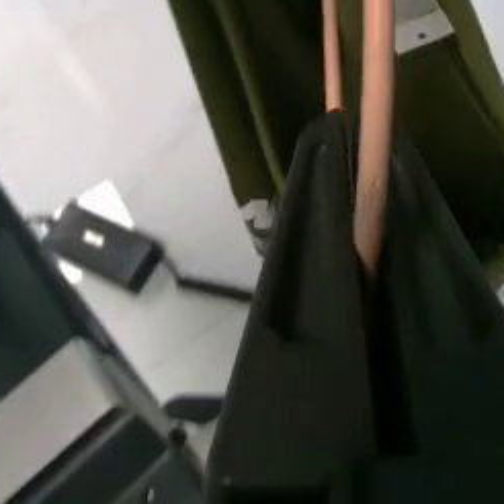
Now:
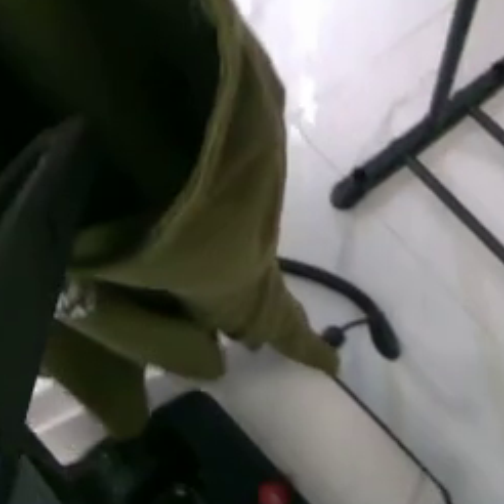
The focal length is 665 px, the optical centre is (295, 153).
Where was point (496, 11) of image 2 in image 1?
out of view
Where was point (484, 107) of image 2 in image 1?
out of view
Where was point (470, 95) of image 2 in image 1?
out of view
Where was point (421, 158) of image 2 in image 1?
out of view
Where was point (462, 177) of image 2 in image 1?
out of view
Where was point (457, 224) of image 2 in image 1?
out of view
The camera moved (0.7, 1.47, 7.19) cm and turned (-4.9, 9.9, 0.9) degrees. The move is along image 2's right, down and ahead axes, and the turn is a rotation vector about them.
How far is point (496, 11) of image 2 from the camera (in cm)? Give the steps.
Same point in image 1: out of view, so can't triangulate
Depth ≈ 121.1 cm
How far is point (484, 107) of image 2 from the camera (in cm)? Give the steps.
Same point in image 1: out of view, so can't triangulate
Depth ≈ 112.3 cm
